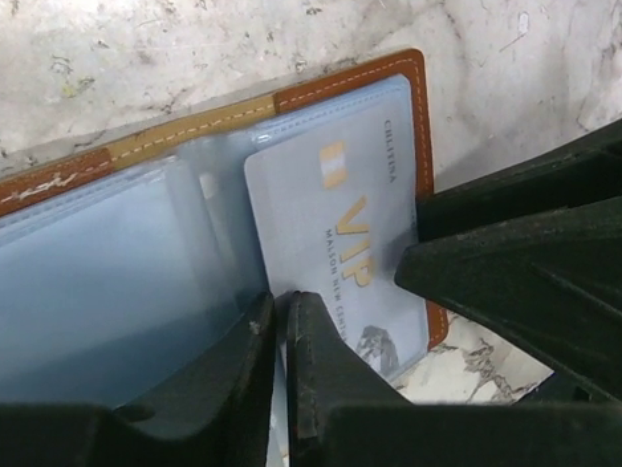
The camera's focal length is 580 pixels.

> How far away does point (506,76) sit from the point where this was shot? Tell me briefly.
The depth at point (506,76) is 20.7 centimetres.
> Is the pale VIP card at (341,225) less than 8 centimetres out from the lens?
no
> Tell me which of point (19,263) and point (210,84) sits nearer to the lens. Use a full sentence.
Of point (210,84) and point (19,263), the one nearer the lens is point (19,263).
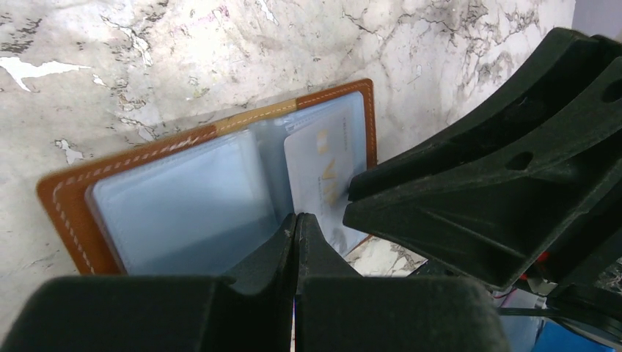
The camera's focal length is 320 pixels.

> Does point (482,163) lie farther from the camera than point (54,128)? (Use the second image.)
yes
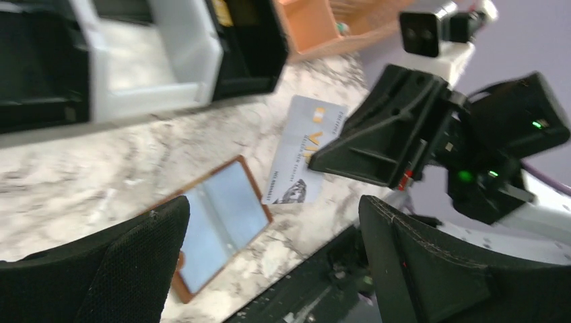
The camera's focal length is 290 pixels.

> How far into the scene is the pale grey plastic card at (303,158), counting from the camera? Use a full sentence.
From where the picture was taken, the pale grey plastic card at (303,158) is about 22.3 centimetres away.
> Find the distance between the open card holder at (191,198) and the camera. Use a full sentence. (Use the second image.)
The camera sees the open card holder at (191,198) at a depth of 11.8 centimetres.
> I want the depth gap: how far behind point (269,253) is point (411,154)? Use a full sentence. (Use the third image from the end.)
The depth of point (411,154) exceeds that of point (269,253) by 2.8 centimetres.
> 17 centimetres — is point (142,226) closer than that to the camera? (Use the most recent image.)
yes
